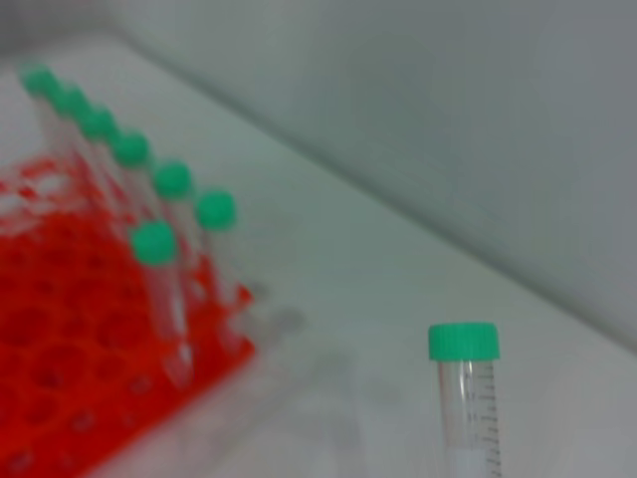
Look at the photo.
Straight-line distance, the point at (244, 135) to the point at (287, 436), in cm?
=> around 34 centimeters
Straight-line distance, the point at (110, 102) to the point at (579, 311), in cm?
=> around 50 centimeters
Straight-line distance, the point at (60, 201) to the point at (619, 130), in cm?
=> around 38 centimeters
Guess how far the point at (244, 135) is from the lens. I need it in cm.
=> around 61 centimeters
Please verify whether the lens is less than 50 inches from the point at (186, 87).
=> yes
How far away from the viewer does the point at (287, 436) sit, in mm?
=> around 358 millimeters
